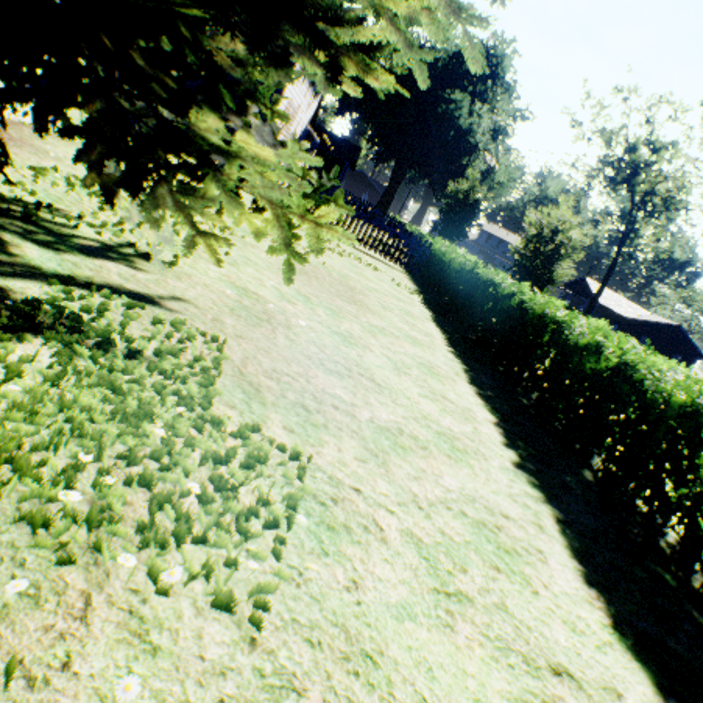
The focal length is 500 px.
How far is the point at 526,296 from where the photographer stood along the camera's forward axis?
1039cm

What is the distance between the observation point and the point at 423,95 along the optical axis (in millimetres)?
52883

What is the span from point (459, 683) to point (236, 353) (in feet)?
10.6

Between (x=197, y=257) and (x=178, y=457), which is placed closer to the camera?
(x=178, y=457)

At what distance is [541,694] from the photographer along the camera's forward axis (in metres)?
2.64

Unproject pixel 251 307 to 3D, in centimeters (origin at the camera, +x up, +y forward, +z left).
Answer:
(56, 629, 119)

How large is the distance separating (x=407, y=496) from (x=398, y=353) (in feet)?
13.1

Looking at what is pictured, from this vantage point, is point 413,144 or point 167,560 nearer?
point 167,560

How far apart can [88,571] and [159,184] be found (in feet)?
10.6

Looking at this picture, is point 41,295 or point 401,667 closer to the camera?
point 401,667

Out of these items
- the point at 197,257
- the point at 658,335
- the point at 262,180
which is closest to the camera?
the point at 262,180

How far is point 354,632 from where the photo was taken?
8.14ft

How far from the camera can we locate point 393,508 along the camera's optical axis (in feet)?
11.8

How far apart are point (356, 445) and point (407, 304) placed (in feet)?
29.0

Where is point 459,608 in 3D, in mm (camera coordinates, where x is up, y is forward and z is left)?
(-1467, 2956, -635)

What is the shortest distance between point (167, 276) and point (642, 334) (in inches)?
2451

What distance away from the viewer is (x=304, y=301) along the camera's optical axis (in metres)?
7.85

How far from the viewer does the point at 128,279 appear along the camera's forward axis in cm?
522

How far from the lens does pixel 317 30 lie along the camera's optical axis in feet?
12.1

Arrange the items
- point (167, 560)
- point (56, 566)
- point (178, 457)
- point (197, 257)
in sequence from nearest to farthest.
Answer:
point (56, 566), point (167, 560), point (178, 457), point (197, 257)

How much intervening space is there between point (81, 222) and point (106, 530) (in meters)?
4.97

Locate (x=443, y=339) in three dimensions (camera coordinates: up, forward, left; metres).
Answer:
(0.30, 10.69, -2.03)

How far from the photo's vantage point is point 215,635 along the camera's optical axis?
2.17 meters
